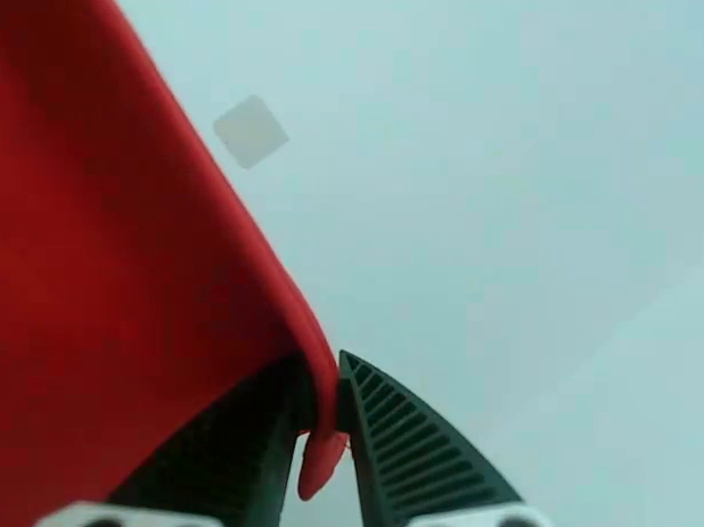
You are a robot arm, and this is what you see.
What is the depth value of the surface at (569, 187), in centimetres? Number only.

58.2

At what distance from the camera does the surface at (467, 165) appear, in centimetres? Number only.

56.9

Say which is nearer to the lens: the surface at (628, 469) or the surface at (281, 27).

surface at (281, 27)

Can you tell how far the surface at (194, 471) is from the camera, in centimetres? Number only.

8.8

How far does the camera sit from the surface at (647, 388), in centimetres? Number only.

61.5

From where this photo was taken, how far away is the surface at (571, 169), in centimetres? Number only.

57.9

